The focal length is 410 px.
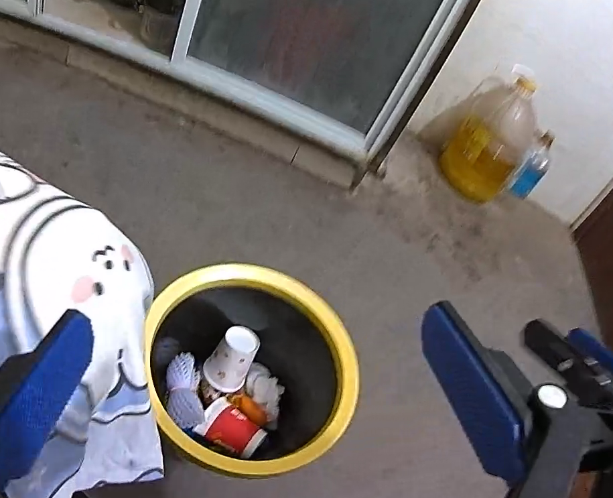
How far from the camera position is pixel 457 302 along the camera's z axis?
3.599ft

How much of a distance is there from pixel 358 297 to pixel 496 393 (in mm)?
895

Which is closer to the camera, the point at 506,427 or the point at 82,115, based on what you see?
the point at 506,427

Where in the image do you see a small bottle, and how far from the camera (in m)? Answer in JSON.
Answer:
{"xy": [532, 163], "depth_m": 1.413}

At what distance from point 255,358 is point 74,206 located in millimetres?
521

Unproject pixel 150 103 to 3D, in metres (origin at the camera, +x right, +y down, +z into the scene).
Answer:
(-0.459, -0.426, 1.100)

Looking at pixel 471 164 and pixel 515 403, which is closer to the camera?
pixel 515 403

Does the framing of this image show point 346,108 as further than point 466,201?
No

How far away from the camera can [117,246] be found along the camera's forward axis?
0.22 m

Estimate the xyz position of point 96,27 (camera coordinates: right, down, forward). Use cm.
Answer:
(-63.1, -66.4, 99.4)

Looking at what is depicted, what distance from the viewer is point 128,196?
0.87 m

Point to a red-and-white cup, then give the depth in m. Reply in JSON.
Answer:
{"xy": [234, 431], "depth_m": 0.549}

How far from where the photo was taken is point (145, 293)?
0.26 m

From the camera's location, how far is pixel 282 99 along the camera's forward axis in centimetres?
105.4

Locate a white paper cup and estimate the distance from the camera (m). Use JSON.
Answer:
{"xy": [234, 357], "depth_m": 0.605}

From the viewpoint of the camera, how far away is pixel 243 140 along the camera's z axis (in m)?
1.15

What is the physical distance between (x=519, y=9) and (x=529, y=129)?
44.7 centimetres

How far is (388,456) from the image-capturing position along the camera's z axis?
2.450 feet

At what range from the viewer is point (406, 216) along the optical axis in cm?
124.9

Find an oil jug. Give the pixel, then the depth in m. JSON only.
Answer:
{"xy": [492, 143], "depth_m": 1.323}

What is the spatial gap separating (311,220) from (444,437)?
63.1 cm
